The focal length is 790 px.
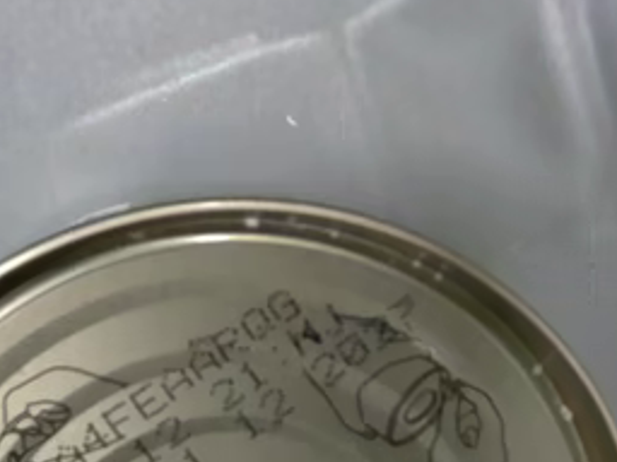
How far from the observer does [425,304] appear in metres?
0.08

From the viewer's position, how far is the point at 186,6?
3.67 inches

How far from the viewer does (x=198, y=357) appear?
7.7 cm

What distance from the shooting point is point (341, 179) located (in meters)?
0.10

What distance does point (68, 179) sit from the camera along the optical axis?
92mm

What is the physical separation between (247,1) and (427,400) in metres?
0.05

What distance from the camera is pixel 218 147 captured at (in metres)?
0.10

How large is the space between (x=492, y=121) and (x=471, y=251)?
1.6 cm

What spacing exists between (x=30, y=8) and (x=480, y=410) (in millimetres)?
67

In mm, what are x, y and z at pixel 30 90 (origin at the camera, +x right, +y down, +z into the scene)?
(-33, -17, 90)

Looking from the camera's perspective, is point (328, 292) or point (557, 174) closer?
point (328, 292)

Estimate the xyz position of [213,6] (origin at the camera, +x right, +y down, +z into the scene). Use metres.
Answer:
(-0.011, -0.027, 0.094)

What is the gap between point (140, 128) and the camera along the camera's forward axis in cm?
9.3

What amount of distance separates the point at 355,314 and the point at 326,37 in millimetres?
36

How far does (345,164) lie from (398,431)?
3.5cm

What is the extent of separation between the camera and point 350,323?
0.08 metres

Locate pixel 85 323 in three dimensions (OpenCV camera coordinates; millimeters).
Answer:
(-22, 9, 76)

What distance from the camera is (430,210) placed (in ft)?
0.33

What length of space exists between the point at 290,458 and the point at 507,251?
0.136 ft

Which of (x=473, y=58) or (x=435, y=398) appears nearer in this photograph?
(x=435, y=398)

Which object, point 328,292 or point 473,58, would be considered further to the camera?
point 473,58
